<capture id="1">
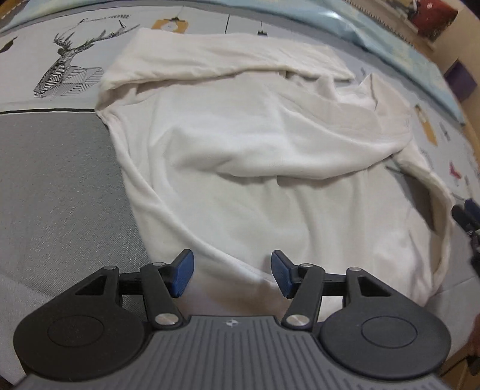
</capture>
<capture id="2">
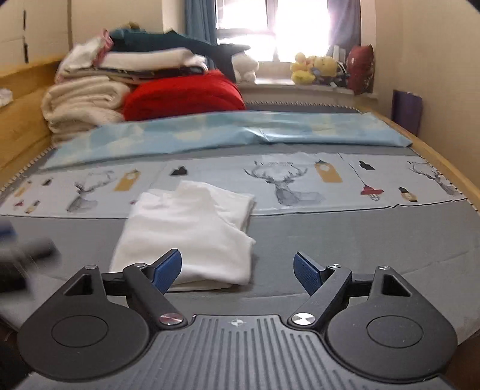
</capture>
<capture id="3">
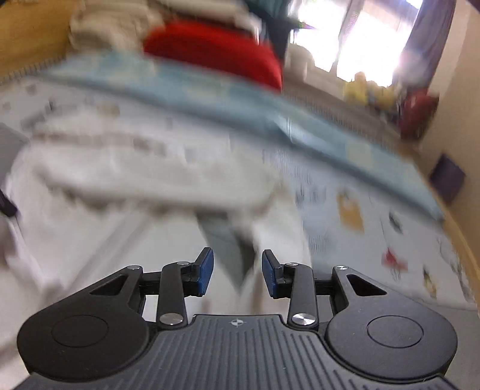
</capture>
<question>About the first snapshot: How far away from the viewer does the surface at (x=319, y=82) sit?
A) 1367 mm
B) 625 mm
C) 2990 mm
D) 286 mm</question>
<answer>D</answer>
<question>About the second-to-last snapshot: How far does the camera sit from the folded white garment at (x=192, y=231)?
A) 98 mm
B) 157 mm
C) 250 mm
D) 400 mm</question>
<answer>D</answer>
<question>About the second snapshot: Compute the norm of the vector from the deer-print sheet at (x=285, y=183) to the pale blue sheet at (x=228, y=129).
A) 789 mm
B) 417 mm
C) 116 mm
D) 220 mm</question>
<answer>B</answer>
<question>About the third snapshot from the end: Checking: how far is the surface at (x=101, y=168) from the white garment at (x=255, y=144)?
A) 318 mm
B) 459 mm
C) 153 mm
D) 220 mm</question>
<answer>C</answer>
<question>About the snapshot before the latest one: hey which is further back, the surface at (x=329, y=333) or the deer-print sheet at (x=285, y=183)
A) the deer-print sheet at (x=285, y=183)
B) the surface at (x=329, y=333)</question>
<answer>A</answer>
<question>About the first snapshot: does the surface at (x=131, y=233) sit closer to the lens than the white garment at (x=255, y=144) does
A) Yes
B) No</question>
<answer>A</answer>
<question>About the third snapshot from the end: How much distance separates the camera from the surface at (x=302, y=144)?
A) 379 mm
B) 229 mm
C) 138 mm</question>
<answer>B</answer>
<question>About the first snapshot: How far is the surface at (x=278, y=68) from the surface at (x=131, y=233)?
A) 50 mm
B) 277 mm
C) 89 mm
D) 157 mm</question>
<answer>B</answer>
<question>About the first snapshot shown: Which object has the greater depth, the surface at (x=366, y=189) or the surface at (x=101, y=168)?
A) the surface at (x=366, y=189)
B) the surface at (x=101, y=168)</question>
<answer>A</answer>
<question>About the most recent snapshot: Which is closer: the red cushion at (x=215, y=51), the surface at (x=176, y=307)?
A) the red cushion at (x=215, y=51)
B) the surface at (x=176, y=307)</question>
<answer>B</answer>
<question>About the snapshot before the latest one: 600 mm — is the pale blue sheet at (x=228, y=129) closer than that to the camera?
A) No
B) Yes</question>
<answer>A</answer>
